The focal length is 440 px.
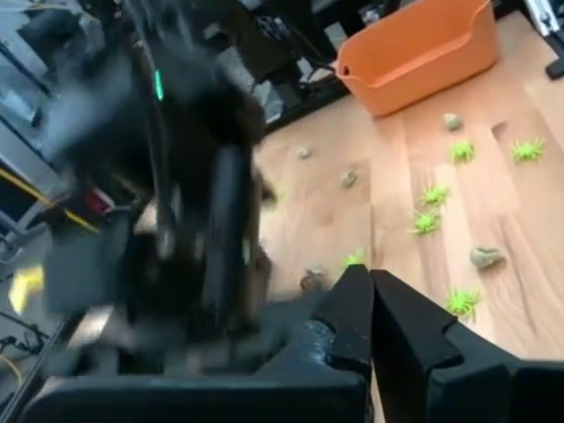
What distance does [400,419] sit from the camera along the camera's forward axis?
0.237ft

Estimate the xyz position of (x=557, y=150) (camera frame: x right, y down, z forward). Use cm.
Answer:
(24.6, -5.5, 36.8)

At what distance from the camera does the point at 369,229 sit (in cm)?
44.5

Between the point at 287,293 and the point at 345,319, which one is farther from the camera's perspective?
the point at 287,293

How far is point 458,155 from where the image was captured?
1.448 ft

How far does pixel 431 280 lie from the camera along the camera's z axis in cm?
35.2

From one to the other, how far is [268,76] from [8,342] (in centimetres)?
301.9

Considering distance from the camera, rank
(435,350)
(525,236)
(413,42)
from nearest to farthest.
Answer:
(435,350) < (525,236) < (413,42)

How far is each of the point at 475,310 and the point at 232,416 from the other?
0.315 m

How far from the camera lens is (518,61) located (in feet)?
1.635

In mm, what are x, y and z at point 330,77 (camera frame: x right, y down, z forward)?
(85, -230, 744)

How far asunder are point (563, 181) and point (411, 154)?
0.179 m

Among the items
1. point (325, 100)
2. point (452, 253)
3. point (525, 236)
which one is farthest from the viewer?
point (325, 100)

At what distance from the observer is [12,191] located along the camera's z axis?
166.47 inches

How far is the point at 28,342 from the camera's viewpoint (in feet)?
9.383

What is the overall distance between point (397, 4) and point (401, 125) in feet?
0.664

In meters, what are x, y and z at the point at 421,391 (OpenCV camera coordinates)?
(0.020, 0.026, 0.060)

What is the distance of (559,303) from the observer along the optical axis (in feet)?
0.903

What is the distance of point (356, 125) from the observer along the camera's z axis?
2.038 feet

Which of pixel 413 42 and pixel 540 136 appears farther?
pixel 413 42

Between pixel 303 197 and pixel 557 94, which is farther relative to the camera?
pixel 303 197

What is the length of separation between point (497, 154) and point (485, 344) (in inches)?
15.70

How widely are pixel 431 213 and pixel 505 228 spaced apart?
0.249 ft
